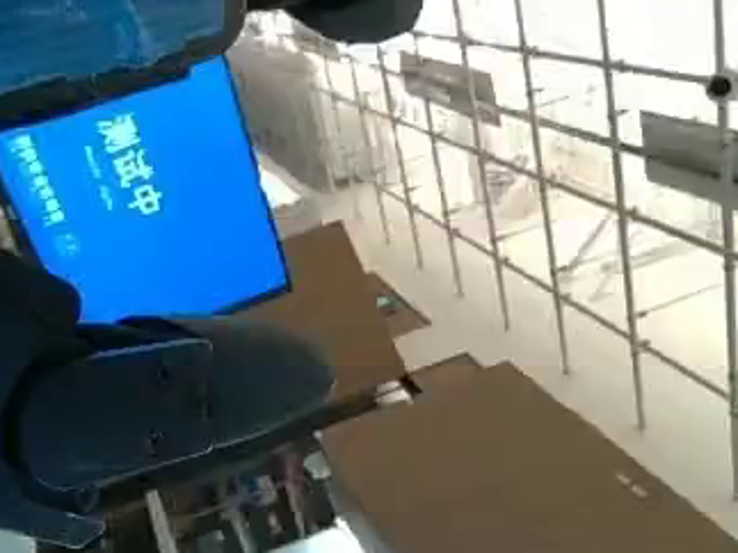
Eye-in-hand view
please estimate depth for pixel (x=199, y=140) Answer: about 4.1 ft
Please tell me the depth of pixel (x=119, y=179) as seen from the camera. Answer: about 4.0 ft
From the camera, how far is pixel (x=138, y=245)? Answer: about 4.1 ft
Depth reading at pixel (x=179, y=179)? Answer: about 4.1 ft
